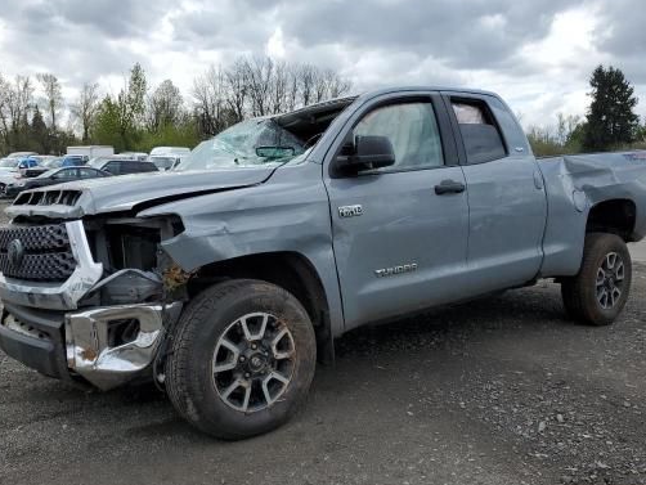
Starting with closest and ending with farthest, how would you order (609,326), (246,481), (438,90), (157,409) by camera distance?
(246,481)
(157,409)
(438,90)
(609,326)

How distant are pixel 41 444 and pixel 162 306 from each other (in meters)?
1.10

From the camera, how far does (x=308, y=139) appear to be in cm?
450

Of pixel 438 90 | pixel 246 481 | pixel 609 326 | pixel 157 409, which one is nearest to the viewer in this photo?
pixel 246 481

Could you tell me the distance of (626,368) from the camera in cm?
482

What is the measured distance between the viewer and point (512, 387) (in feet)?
14.5

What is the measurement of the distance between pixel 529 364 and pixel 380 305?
4.67 feet

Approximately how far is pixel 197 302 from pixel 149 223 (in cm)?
49

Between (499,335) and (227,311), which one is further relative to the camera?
(499,335)

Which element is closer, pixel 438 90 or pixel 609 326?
pixel 438 90

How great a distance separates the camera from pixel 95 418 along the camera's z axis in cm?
403

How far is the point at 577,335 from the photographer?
5716 mm

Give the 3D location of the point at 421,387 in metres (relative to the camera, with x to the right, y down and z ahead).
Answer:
(0.66, 0.97, 4.47)

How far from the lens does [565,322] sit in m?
6.14

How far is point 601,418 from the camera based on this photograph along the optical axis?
12.8 feet

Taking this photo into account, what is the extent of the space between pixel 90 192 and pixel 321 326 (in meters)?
1.55

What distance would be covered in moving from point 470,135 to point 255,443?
107 inches

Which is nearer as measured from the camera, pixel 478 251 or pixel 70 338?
pixel 70 338

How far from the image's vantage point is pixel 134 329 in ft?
11.4

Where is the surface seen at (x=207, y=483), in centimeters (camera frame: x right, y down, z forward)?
(-56, 116, 322)

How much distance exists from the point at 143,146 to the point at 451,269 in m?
60.4

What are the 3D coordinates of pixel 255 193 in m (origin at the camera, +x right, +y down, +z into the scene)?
(-0.37, -0.27, 3.74)

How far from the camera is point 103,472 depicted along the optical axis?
334cm
